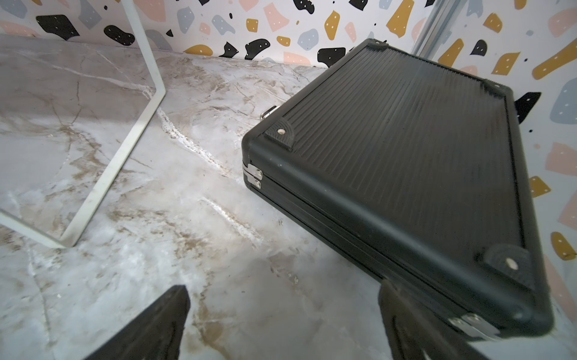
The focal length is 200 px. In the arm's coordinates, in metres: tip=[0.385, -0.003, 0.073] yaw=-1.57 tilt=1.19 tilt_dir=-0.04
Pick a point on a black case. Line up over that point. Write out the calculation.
Black case: at (385, 158)
Going straight down, the gripper lands at: (277, 316)
Error right in the image ≈ 0.075 m
Error up in the image ≈ 0.087 m
Image right, in the arm's axes = (cos(yaw), sin(yaw)) = (cos(-1.57), sin(-1.57)) = (0.001, -1.000)
Image up, in the arm's axes = (-sin(yaw), cos(yaw)) = (1.000, 0.001)
Move = error right × image right + error up × image up = 0.075 × (0.001, -1.000) + 0.087 × (1.000, 0.001) = (0.087, -0.075) m
Target = tip + move = (0.385, -0.003) + (0.087, -0.075) = (0.472, -0.078) m
Length of the move = √(0.087² + (-0.075)²) = 0.115 m
Lined up to begin with (within 0.02 m)? 0.115 ≥ 0.02, so no
